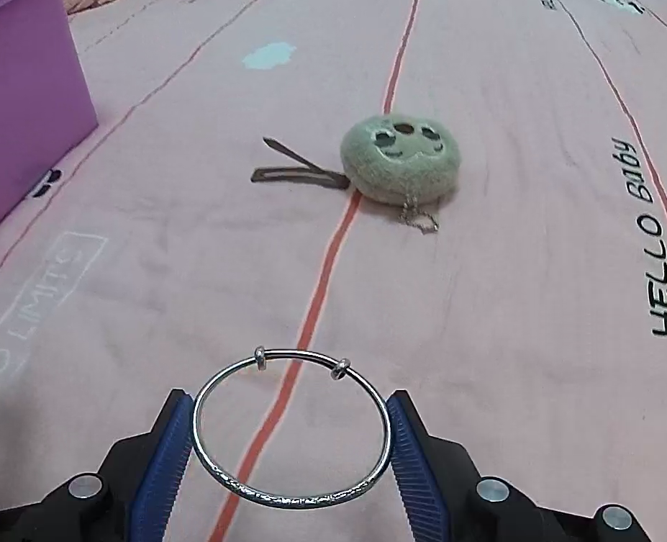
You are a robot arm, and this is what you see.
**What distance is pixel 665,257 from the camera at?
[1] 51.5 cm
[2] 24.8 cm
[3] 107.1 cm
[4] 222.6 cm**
[2]

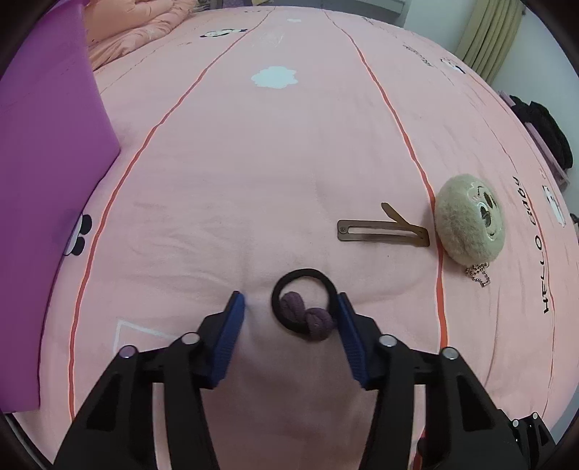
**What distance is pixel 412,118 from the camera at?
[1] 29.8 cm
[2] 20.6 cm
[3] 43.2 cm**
[2]

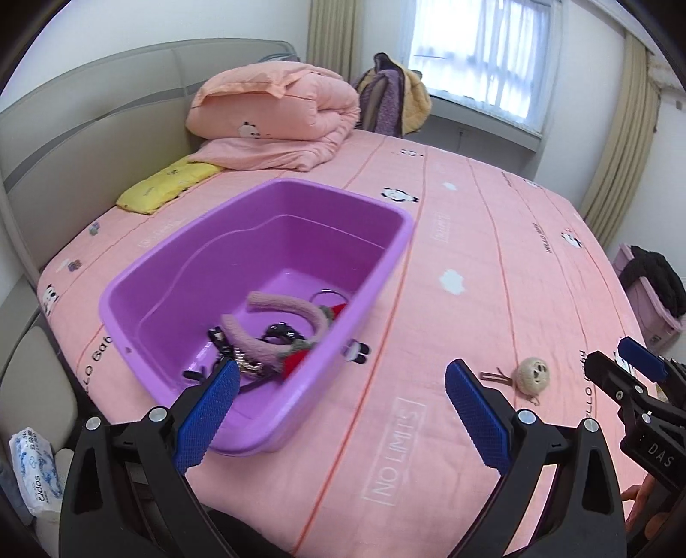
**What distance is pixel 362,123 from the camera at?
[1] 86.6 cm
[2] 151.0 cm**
[2]

